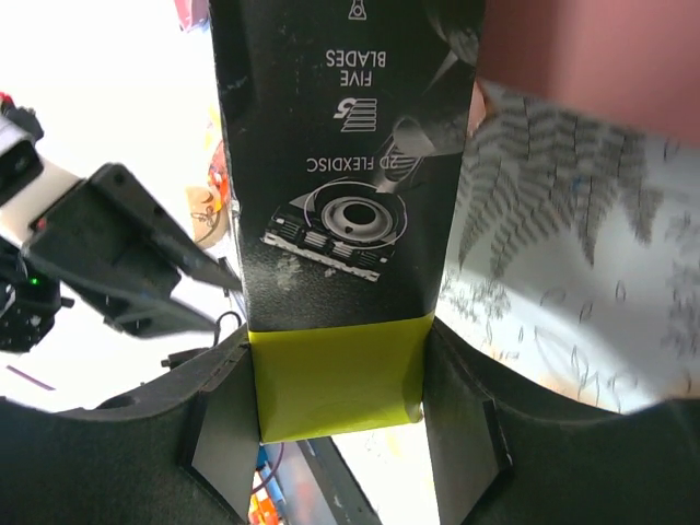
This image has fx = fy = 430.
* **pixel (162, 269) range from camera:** 322mm
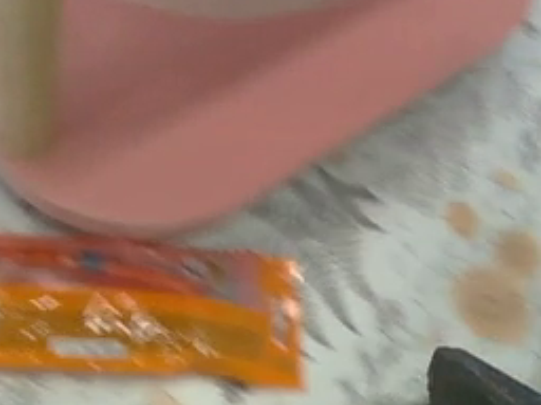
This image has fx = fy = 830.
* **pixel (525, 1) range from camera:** 561mm
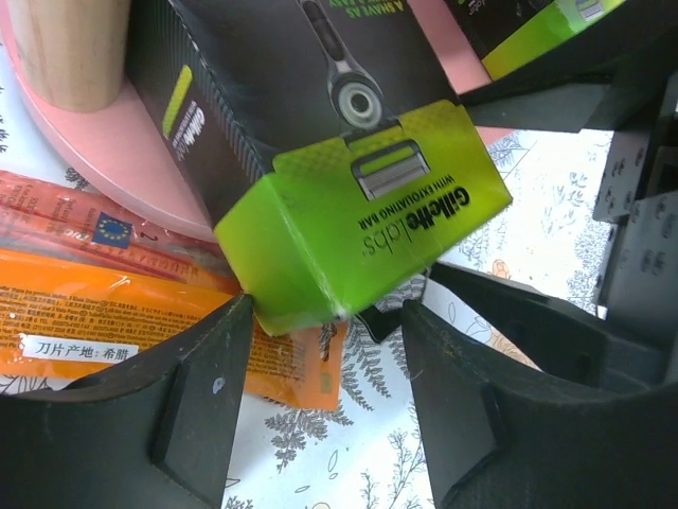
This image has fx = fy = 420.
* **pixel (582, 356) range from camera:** 112mm
